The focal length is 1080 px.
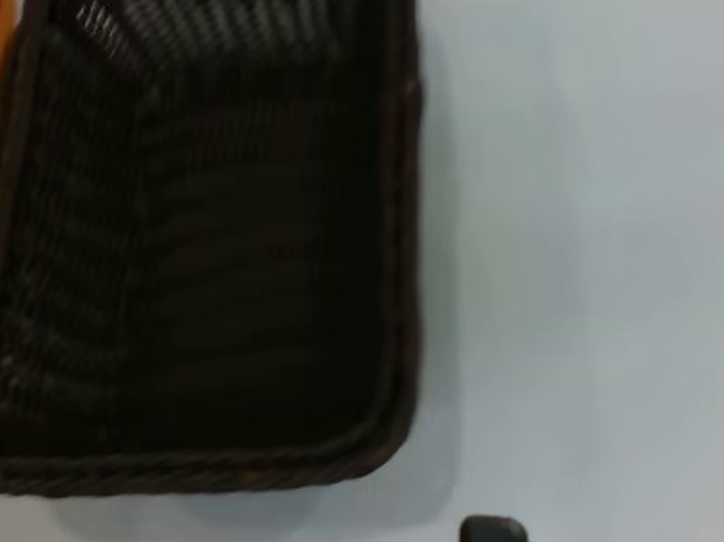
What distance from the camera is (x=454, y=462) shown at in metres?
0.54

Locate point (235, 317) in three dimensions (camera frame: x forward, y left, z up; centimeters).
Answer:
(59.4, 6.9, -2.5)

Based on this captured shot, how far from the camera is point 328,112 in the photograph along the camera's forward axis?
64.6 centimetres

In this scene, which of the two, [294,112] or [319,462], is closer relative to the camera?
[319,462]

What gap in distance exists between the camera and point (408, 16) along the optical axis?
1.820 feet

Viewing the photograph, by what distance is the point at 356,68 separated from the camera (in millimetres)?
654

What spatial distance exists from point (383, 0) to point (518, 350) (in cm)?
20.4

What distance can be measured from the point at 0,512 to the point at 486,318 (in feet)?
0.90

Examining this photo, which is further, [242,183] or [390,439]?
[242,183]

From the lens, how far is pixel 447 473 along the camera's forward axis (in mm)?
538

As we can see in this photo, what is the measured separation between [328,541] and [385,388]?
121 millimetres

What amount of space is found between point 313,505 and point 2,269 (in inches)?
7.61

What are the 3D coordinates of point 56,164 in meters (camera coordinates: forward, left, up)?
(0.598, 0.167, 0.058)

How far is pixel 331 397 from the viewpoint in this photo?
563mm

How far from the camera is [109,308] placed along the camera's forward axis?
0.60m

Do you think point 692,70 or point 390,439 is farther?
point 692,70

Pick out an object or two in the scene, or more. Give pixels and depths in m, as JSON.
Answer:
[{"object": "black basket", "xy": [201, 201], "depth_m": 0.631}]

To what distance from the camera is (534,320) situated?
566 mm
